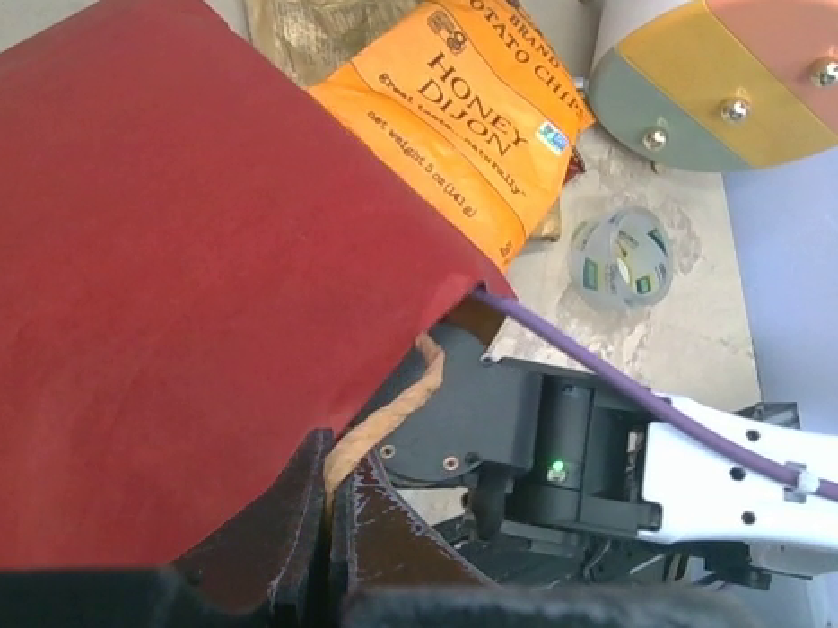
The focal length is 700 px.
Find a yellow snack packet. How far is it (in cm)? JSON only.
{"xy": [462, 99], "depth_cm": 49.2}
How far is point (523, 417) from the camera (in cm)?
24.8
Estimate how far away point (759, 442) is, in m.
0.29
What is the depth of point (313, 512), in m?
0.10
